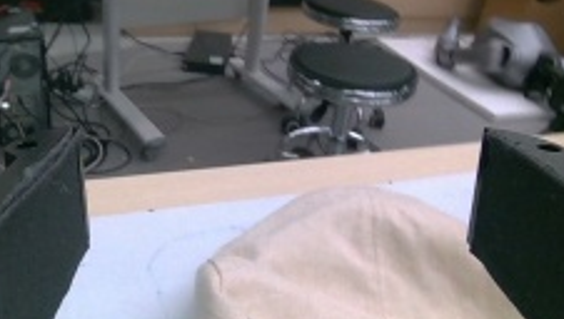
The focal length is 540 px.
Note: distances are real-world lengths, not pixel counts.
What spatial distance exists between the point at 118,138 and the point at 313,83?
737mm

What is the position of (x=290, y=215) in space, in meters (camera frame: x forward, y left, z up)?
(0.331, -0.004, -0.034)

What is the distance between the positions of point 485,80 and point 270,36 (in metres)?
1.048

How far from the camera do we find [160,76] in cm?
217.8

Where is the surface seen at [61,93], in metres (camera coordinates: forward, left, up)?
(1.841, 0.784, 0.234)

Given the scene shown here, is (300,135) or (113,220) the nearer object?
(113,220)

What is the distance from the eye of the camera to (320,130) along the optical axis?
1579 mm

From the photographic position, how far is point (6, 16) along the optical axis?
1.586 meters

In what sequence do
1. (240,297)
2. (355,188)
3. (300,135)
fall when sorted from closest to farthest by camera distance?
1. (240,297)
2. (355,188)
3. (300,135)

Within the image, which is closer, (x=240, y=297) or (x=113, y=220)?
(x=240, y=297)

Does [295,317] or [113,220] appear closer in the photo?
[295,317]

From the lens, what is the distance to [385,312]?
0.298 meters

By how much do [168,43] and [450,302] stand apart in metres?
2.368

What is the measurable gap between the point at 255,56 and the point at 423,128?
0.690 metres

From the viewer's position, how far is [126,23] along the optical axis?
174.1 cm

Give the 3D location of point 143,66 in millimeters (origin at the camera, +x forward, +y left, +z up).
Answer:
(2240, 591, 398)

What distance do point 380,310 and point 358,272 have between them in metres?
0.023

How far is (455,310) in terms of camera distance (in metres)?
0.311

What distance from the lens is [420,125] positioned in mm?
2123

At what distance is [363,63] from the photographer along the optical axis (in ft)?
4.481

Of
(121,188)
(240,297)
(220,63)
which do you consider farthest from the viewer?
(220,63)

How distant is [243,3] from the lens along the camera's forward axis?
6.712 feet

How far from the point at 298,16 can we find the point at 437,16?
0.865 m
